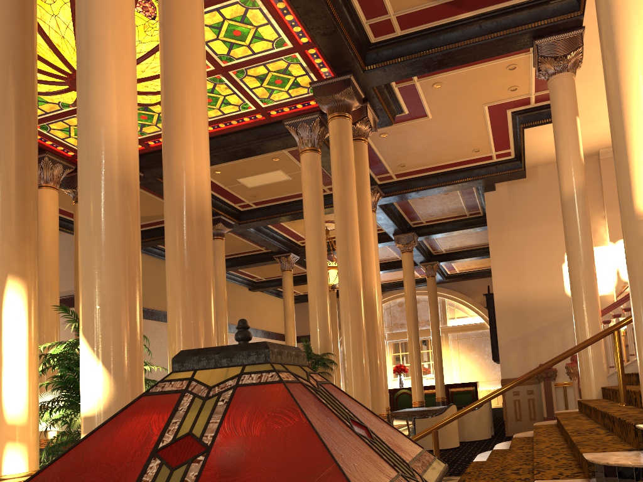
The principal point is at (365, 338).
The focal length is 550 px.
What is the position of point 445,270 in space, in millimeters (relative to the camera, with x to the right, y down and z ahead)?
(3399, -2863, 23172)

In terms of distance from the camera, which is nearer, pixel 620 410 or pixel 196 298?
pixel 196 298

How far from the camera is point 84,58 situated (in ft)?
10.9

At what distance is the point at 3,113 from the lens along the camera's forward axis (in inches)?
140

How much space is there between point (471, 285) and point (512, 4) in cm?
1761

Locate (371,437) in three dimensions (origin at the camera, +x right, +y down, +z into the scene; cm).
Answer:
(1, 8, 46)

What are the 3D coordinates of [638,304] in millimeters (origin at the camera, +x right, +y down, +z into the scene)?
(1579, -193, 3146)

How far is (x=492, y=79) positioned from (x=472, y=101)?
692mm

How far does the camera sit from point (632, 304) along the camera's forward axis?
3.21 meters

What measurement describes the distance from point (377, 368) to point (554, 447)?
13.1ft

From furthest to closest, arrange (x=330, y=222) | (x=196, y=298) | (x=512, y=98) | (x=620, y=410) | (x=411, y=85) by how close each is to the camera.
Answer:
(x=330, y=222)
(x=512, y=98)
(x=411, y=85)
(x=620, y=410)
(x=196, y=298)

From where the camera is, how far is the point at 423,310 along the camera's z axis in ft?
81.6

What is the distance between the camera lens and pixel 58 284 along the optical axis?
9.68m

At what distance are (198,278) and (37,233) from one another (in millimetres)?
1082

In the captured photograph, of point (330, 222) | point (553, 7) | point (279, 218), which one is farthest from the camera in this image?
point (330, 222)

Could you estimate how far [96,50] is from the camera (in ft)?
10.9

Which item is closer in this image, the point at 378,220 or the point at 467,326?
the point at 378,220

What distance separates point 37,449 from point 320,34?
6.00 metres

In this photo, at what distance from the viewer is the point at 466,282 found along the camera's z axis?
2450 cm

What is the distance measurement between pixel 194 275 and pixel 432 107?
718cm

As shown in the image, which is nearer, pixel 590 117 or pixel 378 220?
pixel 590 117

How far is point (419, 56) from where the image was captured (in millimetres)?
7726

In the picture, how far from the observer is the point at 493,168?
12.3m
